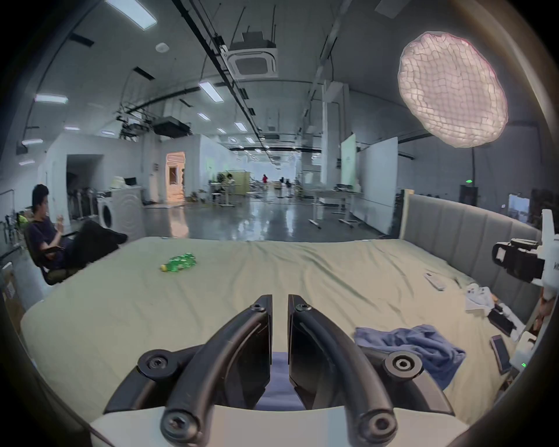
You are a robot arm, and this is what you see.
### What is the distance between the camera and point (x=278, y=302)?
47.9 centimeters from the camera.

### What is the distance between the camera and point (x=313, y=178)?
682.8 centimeters from the camera.

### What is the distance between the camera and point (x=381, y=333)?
32.3 centimeters from the camera.

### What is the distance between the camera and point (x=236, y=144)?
700.7 centimeters from the camera.

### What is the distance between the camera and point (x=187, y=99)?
483.3 centimeters from the camera.

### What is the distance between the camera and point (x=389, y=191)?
245.9 centimeters from the camera.

